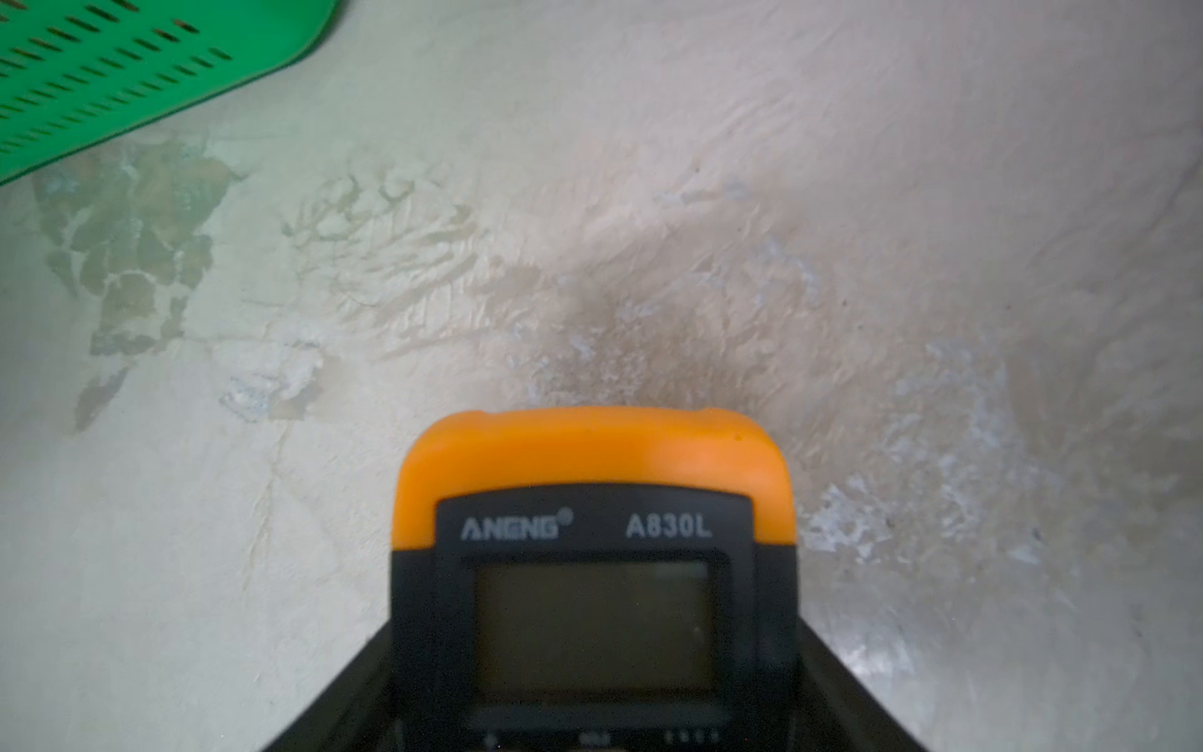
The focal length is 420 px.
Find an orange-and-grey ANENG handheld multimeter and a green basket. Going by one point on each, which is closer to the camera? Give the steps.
Orange-and-grey ANENG handheld multimeter: pixel (595, 534), depth ~ 6.4 cm
Green basket: pixel (102, 64), depth ~ 12.9 cm
Depths: 6.4 < 12.9
Closer: orange-and-grey ANENG handheld multimeter
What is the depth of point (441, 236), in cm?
13.9
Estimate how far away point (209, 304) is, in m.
0.160
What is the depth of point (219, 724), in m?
0.152
